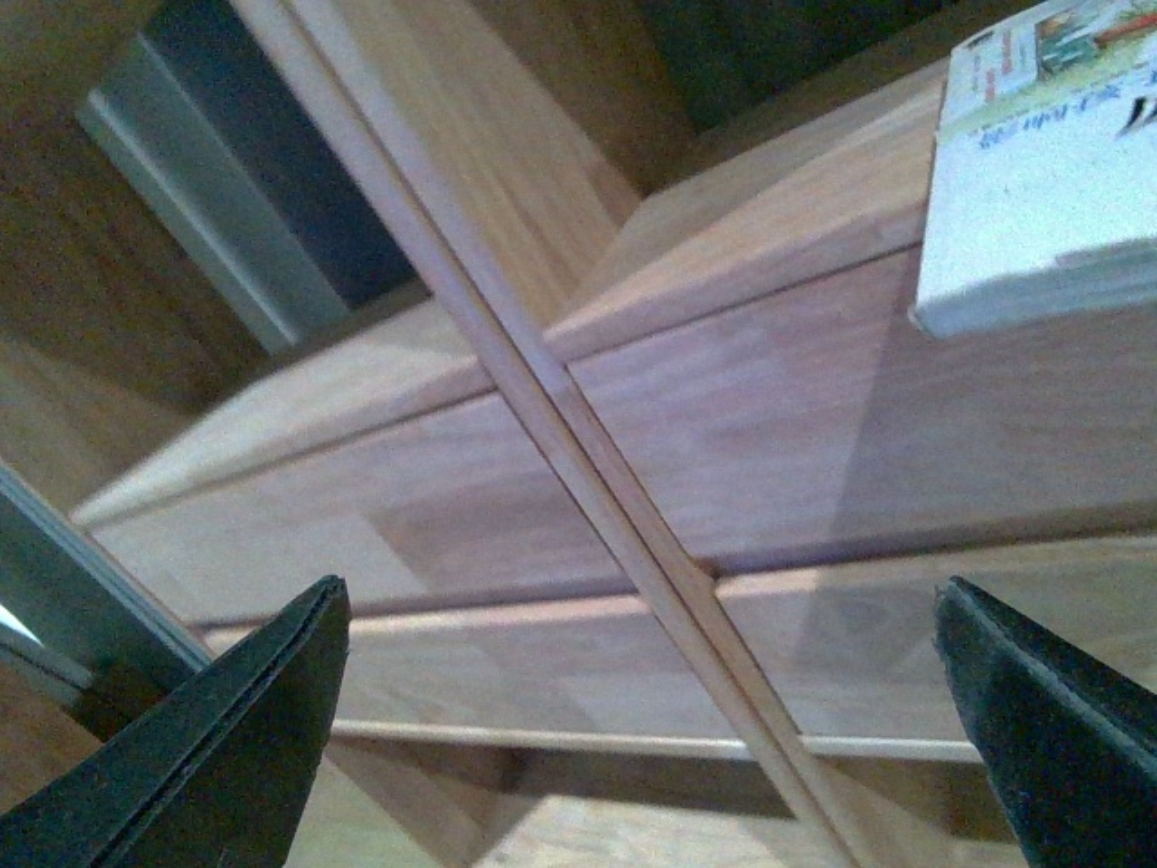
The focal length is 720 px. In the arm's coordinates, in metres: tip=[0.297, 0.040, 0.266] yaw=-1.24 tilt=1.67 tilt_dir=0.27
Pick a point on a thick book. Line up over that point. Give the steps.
Thick book: at (1074, 80)
Going straight down, the gripper lands at: (713, 723)
Error right in the picture ≈ 0.163 m
Error up in the picture ≈ 0.161 m
Picture right, in the arm's axes = (cos(yaw), sin(yaw)) = (cos(-1.24), sin(-1.24)) = (0.325, -0.946)
Picture up, in the arm's axes = (-sin(yaw), cos(yaw)) = (0.946, 0.325)
Move = error right × picture right + error up × picture up = 0.163 × (0.325, -0.946) + 0.161 × (0.946, 0.325) = (0.205, -0.102) m
Goal = tip + move = (0.297, 0.040) + (0.205, -0.102) = (0.502, -0.062) m
Distance to move = √(0.205² + (-0.102)²) = 0.229 m
Lined up before the move (within 0.02 m)? 0.229 ≥ 0.02, so no
